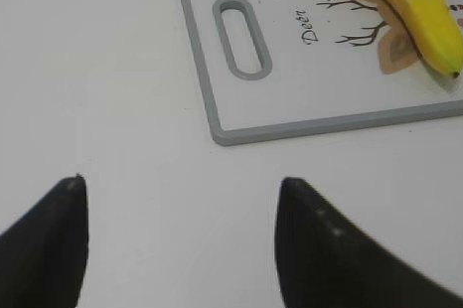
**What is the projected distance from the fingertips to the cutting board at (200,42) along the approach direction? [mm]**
347 mm

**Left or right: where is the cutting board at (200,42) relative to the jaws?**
Right

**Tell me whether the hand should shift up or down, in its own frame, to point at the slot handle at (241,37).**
Down

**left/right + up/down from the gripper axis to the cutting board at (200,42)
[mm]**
22 mm right, 50 mm down

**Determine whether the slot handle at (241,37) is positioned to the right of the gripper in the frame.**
Yes

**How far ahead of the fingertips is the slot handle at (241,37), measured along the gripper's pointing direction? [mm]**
355 mm

